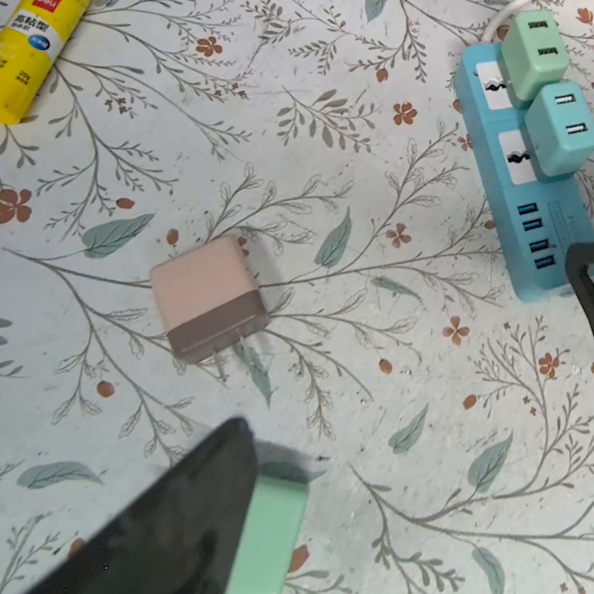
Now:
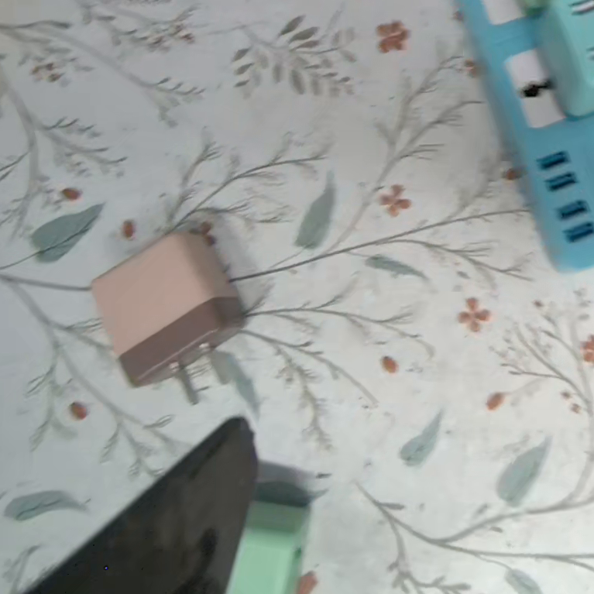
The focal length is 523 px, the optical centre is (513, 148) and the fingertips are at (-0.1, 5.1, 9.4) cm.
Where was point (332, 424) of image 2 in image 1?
[333, 413]
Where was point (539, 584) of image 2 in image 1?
[500, 561]
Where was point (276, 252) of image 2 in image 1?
[299, 267]
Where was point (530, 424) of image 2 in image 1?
[497, 423]
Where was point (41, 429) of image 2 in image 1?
[67, 404]
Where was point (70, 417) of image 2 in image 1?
[97, 394]
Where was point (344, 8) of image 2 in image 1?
[369, 88]
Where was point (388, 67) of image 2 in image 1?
[399, 135]
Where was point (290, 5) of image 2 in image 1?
[327, 80]
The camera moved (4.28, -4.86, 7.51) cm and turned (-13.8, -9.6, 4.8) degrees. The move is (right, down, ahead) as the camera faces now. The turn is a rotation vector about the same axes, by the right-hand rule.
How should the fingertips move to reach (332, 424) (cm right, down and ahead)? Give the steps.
Same point in image 1: (333, 413)
Lens distortion: small
With the camera's turn undone = (333, 413) rotated by (13.8, 9.6, -4.8) degrees = (452, 271)
Disparity in y = 271 − 424 = -153 px
Pixels from centre = 271 − 148 = 123 px
Depth = (focal length × move down − pixels from centre × move ahead) ÷ disparity = (523 × (-4.86) − 123 × 7.51) ÷ (-153) = (-2541.78 − 923.73) ÷ (-153) = -3465.51 ÷ (-153) = 22.7 cm
Right of the camera ≈ -7.8 cm
Down from the camera ≈ 11.2 cm
Offset = (right, down, depth) − fingertips = (-7.8, 11.2, 22.7) − (-0.1, 5.1, 9.4) = (-7.7, 6.1, 13.3) cm
Between the fingers? no
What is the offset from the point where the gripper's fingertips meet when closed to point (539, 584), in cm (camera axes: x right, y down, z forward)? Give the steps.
Same point in image 1: (500, 561)
Lens distortion: small
With the camera's turn undone = (500, 561) rotated by (13.8, 9.6, -4.8) degrees = (610, 387)
Disparity in y = 387 − 584 = -197 px
Pixels from centre = 387 − 148 = 239 px
Depth = (focal length × move down − pixels from centre × move ahead) ÷ disparity = (523 × (-4.86) − 239 × 7.51) ÷ (-197) = (-2541.78 − 1794.89) ÷ (-197) = -4336.67 ÷ (-197) = 22.0 cm
Right of the camera ≈ 1.1 cm
Down from the camera ≈ 17.2 cm
Offset = (right, down, depth) − fingertips = (1.1, 17.2, 22.0) − (-0.1, 5.1, 9.4) = (1.2, 12.1, 12.6) cm
Between the fingers? no
